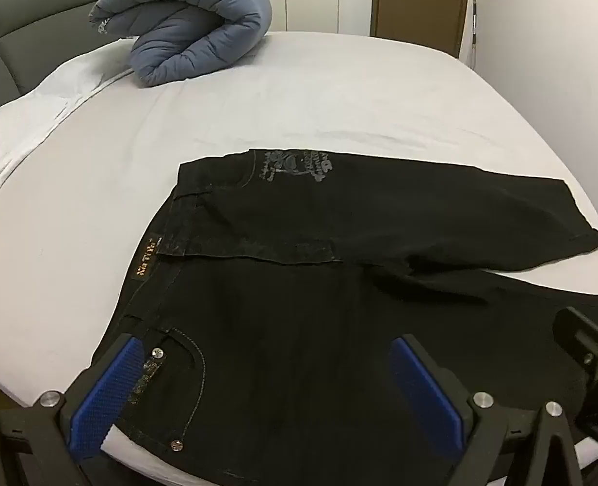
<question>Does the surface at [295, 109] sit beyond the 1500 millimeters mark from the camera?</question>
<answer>No.</answer>
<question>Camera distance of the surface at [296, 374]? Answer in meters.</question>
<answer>The camera is 0.270 meters from the surface at [296, 374].</answer>
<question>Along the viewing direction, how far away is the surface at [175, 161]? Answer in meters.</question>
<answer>That's 0.526 meters.</answer>
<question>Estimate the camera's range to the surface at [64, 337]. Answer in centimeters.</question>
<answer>I'd say 28.9 centimeters.</answer>
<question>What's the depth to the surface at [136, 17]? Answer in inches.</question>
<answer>Around 30.8 inches.</answer>
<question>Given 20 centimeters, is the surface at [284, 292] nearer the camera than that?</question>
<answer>No.</answer>
